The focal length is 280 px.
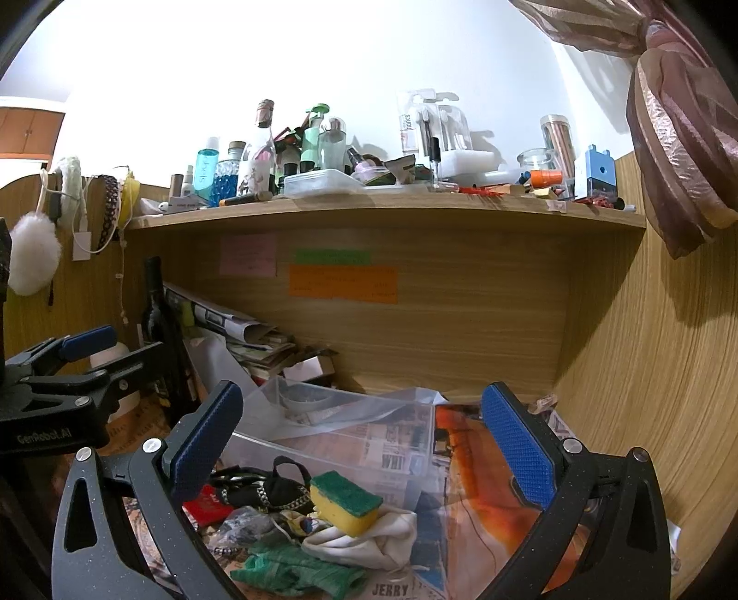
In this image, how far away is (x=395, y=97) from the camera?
0.44 m

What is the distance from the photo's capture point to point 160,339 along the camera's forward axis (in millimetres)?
362

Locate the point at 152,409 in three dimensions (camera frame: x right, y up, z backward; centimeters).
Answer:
(-37.5, -18.6, -38.1)

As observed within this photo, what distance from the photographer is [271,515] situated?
0.649ft

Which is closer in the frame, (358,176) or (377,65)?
(358,176)

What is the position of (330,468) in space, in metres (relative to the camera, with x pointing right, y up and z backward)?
(-0.033, -0.169, -0.259)

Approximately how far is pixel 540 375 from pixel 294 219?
495 millimetres

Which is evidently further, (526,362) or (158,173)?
(158,173)

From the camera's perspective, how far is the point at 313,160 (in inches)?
15.72

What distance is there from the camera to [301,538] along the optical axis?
187 mm

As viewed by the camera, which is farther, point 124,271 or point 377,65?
point 377,65

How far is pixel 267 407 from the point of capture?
0.41 metres

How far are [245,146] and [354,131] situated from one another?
228 millimetres

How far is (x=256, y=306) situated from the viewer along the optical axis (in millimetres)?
563

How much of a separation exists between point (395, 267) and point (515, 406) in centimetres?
41.1

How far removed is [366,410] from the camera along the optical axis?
0.43 m

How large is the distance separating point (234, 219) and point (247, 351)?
22.1 centimetres

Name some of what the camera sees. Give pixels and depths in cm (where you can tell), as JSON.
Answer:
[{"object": "clear plastic bin", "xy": [415, 443]}, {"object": "green cloth", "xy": [295, 573]}, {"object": "white cloth", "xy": [369, 538], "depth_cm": 18.0}]
